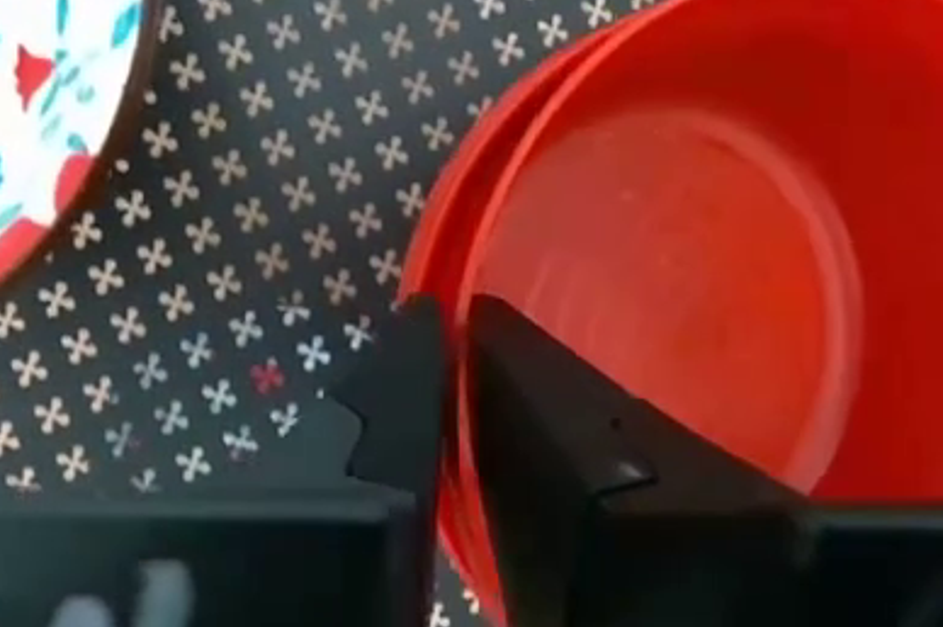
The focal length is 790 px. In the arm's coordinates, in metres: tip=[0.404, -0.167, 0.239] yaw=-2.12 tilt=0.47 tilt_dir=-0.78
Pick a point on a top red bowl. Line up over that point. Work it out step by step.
Top red bowl: pixel (771, 239)
Where the gripper would land: (389, 326)
Error right in the picture: about 0.072 m
Error up in the picture: about 0.018 m
Picture right, in the arm's axes = (cos(yaw), sin(yaw)) = (cos(-2.12), sin(-2.12)) = (-0.522, -0.853)
Picture up, in the arm's axes = (-sin(yaw), cos(yaw)) = (0.853, -0.522)
Move = error right * picture right + error up * picture up = 0.072 * (-0.522, -0.853) + 0.018 * (0.853, -0.522) = (-0.022, -0.071) m
New position = tip + move = (0.404, -0.167) + (-0.022, -0.071) = (0.382, -0.238) m
Length of the move = sqrt((-0.022)^2 + (-0.071)^2) = 0.074 m
Lined up already (within 0.02 m)? 0.074 >= 0.02, so no
